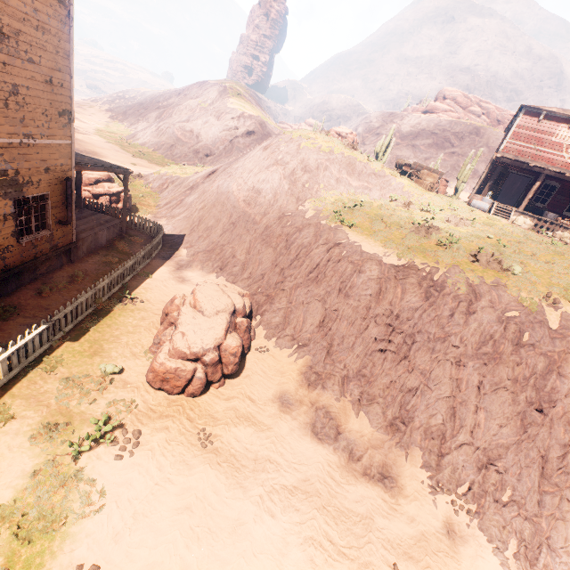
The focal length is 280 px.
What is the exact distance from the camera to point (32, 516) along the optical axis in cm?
518

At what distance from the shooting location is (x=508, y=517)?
7.51m

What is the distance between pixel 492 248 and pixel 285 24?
82.0m

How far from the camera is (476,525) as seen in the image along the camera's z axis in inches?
293

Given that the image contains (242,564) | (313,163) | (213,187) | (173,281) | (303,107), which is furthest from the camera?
(303,107)

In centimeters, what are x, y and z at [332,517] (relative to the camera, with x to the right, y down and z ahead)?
(114, 556, 680)

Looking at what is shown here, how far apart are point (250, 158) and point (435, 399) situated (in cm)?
1733

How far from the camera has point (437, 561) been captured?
6684mm

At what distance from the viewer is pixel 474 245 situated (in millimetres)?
13352

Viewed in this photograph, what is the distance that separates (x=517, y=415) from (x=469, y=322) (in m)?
2.90

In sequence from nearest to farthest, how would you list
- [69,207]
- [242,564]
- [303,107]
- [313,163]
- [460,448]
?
[242,564]
[460,448]
[69,207]
[313,163]
[303,107]

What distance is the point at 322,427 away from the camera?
29.7 feet

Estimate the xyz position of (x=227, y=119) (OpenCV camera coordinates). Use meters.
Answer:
(-8.45, -24.29, 41.91)

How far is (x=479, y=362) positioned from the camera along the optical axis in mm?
9109

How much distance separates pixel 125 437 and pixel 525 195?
27.3 metres

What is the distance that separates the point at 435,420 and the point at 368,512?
3.58m

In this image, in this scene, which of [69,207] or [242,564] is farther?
[69,207]

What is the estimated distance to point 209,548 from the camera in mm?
5652

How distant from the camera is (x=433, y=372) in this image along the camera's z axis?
9492 millimetres

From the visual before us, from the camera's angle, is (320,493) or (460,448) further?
(460,448)

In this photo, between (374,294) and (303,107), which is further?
(303,107)

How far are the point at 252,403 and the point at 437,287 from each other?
7.77 m

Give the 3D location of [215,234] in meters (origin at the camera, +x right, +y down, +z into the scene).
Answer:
(-4.09, -2.99, 16.91)
